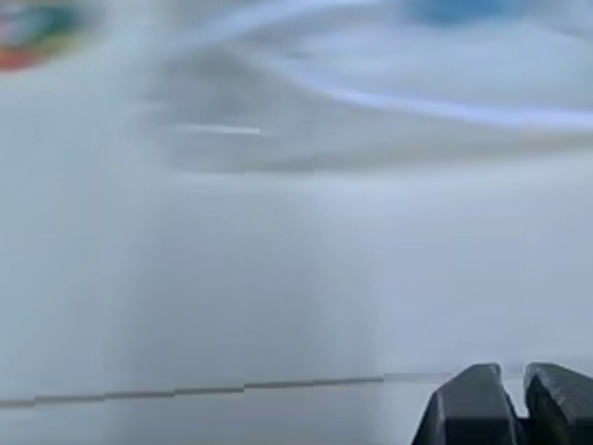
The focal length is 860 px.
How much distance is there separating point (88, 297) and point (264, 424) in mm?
73

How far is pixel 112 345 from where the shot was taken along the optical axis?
0.24 meters

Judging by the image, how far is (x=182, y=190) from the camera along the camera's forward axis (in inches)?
11.44

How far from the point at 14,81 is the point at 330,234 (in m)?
0.15

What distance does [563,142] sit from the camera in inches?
11.54

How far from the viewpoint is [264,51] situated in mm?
286

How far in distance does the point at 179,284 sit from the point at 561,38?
14.9 centimetres

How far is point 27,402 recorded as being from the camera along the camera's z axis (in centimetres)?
23.2

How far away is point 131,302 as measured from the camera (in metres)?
0.26

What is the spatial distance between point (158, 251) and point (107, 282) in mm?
18

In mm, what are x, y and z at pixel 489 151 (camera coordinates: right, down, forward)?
(65, -24, 292)

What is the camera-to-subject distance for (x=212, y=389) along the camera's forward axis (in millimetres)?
229

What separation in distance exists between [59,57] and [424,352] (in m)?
0.20

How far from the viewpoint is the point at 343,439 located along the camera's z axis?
0.21 meters

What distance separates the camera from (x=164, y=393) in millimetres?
230

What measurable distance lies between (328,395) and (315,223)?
0.07m

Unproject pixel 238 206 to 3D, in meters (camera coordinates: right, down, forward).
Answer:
(-0.018, -0.005, 0.283)

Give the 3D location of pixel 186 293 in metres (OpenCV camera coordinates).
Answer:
(-0.032, 0.021, 0.257)
